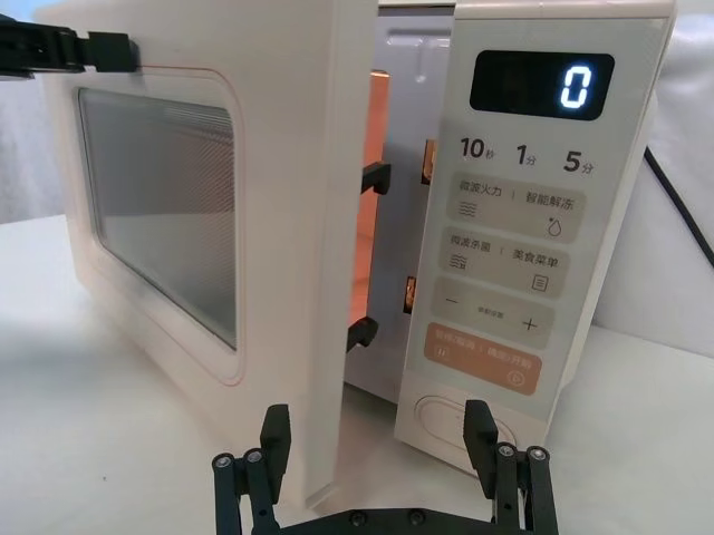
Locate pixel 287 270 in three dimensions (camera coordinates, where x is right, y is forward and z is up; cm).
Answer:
(-3.0, 17.8, 0.2)

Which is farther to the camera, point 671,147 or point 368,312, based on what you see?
point 671,147

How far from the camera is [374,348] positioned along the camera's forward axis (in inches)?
11.56

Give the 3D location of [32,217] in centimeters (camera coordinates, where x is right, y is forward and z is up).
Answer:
(-60.1, 79.8, 10.4)

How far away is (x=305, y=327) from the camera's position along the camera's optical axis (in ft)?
0.578

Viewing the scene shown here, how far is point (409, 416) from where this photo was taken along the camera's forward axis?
26.4 cm

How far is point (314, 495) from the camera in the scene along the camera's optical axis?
0.679ft

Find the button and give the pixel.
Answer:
[457, 421]

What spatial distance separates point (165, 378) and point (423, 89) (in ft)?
0.907

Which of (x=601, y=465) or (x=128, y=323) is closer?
(x=601, y=465)

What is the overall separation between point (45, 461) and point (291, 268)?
0.210m

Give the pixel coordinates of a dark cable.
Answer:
(684,212)

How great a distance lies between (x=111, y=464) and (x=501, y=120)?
0.283 metres

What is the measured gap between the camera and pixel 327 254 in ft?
0.539

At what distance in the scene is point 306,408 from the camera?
19.0 cm

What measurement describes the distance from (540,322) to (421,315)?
2.42 inches

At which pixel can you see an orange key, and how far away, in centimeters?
(482, 359), 22.8 centimeters

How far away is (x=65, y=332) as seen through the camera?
1.258 feet

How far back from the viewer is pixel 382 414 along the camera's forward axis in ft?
1.039
